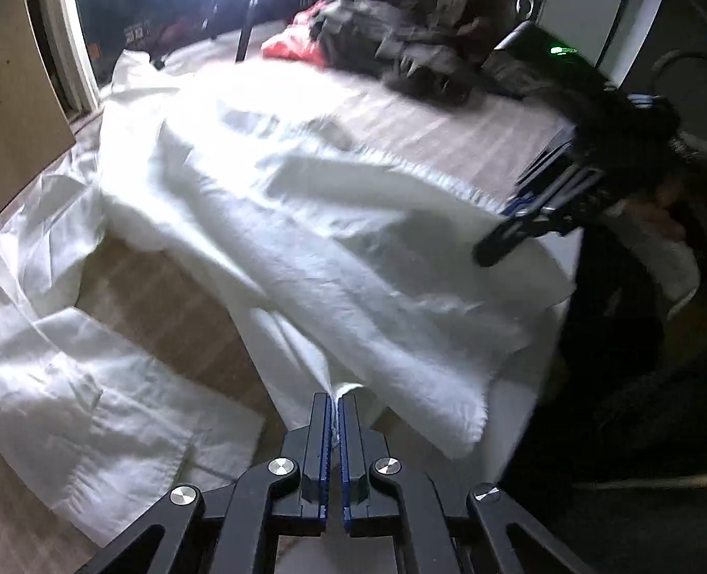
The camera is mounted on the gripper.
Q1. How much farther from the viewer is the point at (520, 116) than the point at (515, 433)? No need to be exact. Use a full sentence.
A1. The depth gap between the point at (515, 433) and the farther point at (520, 116) is 26 centimetres.

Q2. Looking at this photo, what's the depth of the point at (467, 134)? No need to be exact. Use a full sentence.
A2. The point at (467, 134) sits 34 centimetres from the camera.

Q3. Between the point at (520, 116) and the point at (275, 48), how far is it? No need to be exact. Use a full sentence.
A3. The real-world distance between the point at (275, 48) and the point at (520, 116) is approximately 43 centimetres.

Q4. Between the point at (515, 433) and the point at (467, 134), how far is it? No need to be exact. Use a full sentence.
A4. The distance separating the point at (467, 134) and the point at (515, 433) is roughly 33 centimetres.

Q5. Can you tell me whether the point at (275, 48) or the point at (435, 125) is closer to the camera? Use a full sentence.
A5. Comparing the point at (275, 48) and the point at (435, 125), the smaller distance from the camera belongs to the point at (435, 125).

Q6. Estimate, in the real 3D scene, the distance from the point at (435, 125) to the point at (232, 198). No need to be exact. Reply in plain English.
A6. Straight-line distance, the point at (435, 125) to the point at (232, 198): 28 centimetres.

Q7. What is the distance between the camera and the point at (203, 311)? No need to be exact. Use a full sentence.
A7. In this image, the depth of the point at (203, 311) is roughly 18 centimetres.

